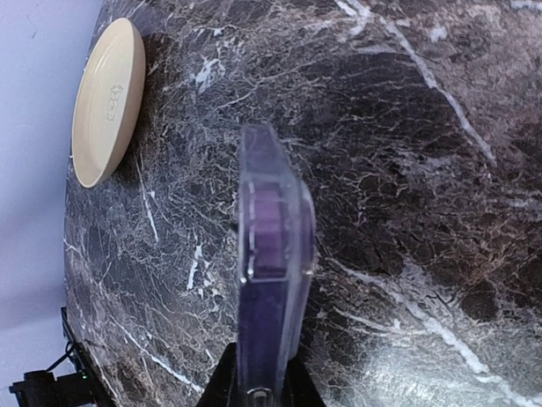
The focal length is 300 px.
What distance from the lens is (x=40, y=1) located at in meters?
0.37

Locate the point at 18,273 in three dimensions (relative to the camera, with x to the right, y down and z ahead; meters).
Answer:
(-0.511, 0.144, 0.450)

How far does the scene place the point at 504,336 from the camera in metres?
0.09

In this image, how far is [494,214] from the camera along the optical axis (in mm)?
97

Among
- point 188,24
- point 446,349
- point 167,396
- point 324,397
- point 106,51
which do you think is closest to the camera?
point 446,349

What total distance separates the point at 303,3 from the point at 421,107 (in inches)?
3.78

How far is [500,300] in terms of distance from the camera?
0.306 ft

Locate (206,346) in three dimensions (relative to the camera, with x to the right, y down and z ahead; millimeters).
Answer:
(-47, 107, 205)

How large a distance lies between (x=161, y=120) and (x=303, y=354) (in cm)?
21.2

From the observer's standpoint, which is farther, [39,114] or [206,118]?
[39,114]

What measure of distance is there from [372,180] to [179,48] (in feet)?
0.66

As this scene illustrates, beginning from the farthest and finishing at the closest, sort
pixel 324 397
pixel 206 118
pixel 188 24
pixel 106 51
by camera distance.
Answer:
pixel 106 51
pixel 188 24
pixel 206 118
pixel 324 397

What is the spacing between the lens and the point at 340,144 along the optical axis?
0.14m

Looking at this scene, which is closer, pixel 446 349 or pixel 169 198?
pixel 446 349

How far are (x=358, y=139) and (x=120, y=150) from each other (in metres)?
0.22

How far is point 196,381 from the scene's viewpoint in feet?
0.70

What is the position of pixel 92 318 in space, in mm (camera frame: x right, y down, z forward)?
(-269, 176, 380)

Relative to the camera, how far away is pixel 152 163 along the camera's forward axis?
25.0 cm

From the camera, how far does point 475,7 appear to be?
94mm

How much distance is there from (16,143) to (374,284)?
0.61 metres

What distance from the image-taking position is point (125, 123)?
0.24m

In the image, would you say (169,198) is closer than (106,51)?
Yes
